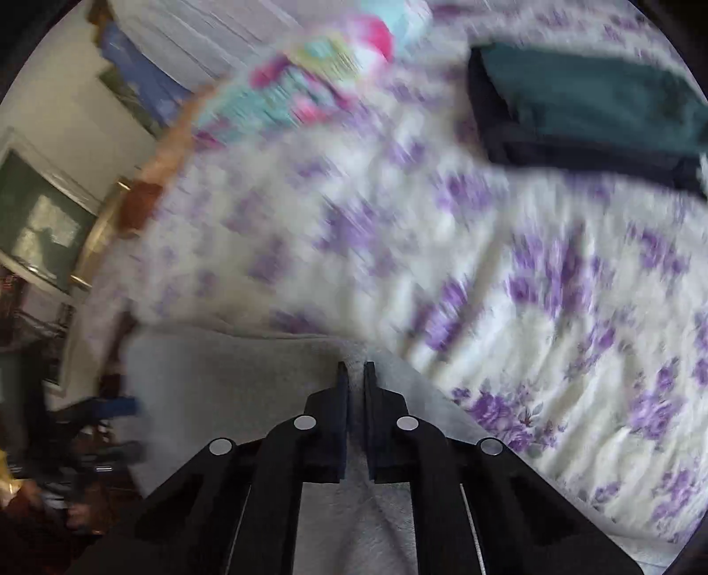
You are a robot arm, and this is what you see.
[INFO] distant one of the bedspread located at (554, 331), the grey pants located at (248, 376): grey pants
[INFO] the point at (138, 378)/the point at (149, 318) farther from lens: point at (149, 318)
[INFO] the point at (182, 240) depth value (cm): 33.4
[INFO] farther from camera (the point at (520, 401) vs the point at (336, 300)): point at (336, 300)
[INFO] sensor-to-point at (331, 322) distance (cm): 18.5
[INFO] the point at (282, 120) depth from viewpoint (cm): 35.0
